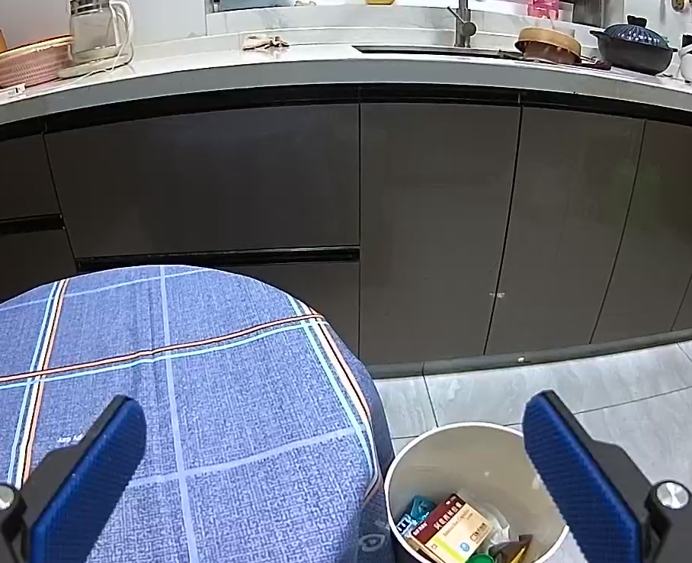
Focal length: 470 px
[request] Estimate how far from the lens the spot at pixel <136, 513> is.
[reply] 299 millimetres
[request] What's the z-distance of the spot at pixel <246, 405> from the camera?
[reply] 404 millimetres
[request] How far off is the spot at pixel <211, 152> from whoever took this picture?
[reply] 875 millimetres
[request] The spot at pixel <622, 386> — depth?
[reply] 1135 millimetres
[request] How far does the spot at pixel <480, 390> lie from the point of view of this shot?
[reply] 1177 millimetres
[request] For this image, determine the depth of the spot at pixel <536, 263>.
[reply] 1059 millimetres
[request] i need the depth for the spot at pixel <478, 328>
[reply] 1155 millimetres
